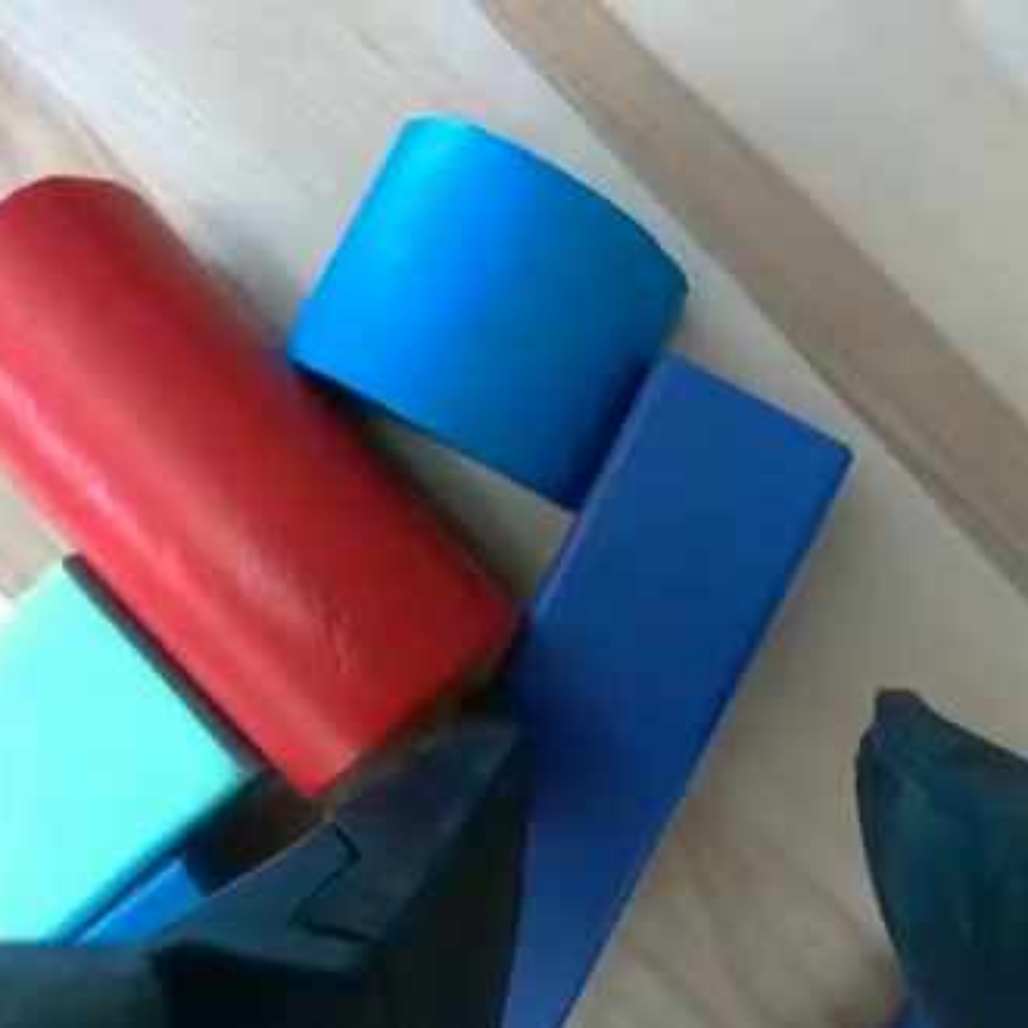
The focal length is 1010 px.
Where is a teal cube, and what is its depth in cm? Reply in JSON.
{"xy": [42, 764], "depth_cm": 9.7}
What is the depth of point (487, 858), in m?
0.082
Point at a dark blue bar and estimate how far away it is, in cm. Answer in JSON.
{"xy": [665, 668], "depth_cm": 10.1}
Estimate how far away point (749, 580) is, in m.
0.100
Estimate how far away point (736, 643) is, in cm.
10.1
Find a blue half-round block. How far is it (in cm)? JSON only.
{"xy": [487, 297], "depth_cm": 9.7}
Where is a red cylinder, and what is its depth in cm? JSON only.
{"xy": [197, 515], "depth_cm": 9.0}
